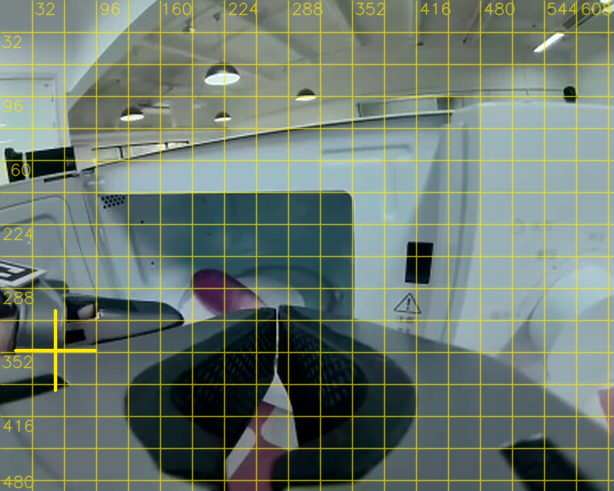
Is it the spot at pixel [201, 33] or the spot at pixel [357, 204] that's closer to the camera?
spot at pixel [357, 204]

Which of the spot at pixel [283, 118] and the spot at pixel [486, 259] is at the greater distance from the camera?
spot at pixel [283, 118]

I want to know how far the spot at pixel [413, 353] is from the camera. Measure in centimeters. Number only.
8

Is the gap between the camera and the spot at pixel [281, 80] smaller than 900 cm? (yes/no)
yes

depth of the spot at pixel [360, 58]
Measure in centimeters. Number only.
432

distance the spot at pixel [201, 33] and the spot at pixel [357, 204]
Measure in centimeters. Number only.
469

